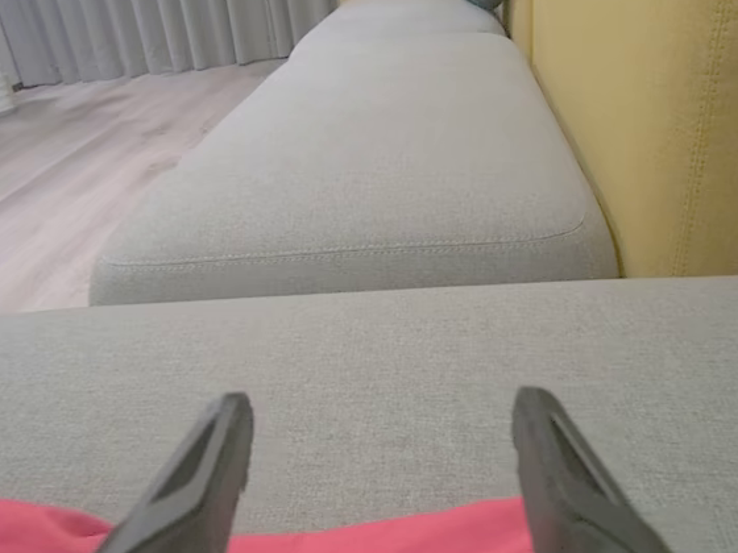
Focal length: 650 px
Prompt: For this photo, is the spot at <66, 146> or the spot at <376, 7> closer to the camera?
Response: the spot at <376, 7>

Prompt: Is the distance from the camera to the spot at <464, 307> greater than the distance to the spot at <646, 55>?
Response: No.

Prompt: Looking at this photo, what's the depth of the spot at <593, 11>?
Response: Close to 81.5cm.

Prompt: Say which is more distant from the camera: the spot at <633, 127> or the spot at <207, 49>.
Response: The spot at <207, 49> is the more distant one.

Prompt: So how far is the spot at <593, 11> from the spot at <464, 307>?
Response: ~54.8cm

